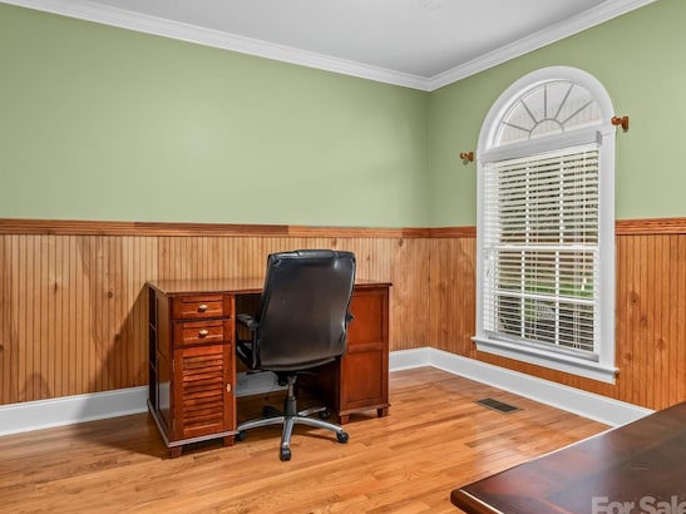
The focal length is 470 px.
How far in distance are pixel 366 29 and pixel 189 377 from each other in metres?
2.57

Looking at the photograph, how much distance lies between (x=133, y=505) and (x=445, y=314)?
3.00 metres

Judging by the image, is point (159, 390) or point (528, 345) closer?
point (159, 390)

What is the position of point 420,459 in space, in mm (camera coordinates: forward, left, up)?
(2464, -402, -1055)

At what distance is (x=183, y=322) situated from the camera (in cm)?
243

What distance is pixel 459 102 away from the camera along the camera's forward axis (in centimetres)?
416

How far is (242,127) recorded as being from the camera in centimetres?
349

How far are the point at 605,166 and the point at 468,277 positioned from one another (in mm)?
1370

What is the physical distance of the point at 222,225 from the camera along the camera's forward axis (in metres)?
3.40

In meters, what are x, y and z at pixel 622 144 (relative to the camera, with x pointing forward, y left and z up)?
(3.02, -1.71, 0.69)

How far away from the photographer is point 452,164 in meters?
4.23

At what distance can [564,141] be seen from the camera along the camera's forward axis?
3.31m

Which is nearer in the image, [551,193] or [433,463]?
[433,463]

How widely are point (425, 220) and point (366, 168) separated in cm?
78

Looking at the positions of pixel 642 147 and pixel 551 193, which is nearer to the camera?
pixel 642 147

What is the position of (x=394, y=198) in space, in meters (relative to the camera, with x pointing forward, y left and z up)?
(4.25, -0.45, 0.51)

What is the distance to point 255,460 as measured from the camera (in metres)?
2.42

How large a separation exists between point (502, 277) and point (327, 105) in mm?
1967

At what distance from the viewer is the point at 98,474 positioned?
7.29 feet

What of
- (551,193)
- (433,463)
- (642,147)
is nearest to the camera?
(433,463)

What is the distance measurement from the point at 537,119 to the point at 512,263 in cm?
109

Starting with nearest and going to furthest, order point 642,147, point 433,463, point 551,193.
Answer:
point 433,463, point 642,147, point 551,193

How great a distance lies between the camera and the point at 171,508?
1.96 m
